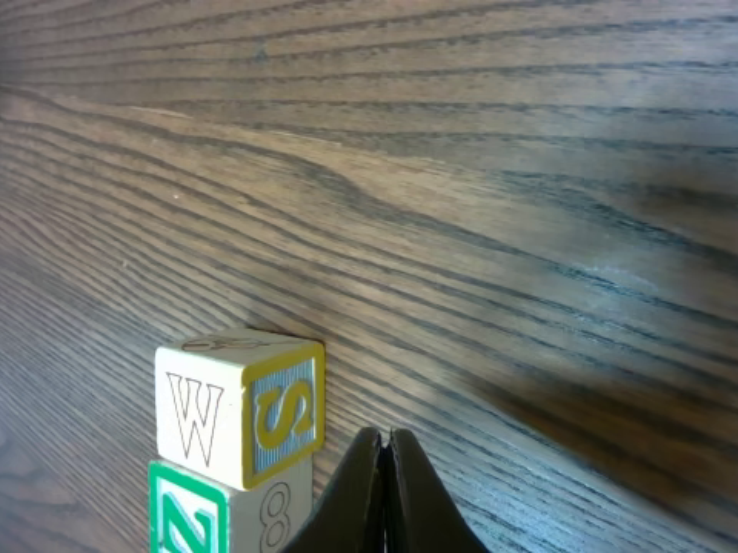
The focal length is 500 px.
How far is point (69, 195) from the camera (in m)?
0.19
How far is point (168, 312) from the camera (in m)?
0.17
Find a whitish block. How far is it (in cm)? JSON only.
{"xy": [208, 516], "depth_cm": 11.6}
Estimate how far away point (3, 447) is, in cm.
24.3
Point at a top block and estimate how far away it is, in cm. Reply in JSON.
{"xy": [239, 377], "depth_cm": 10.8}
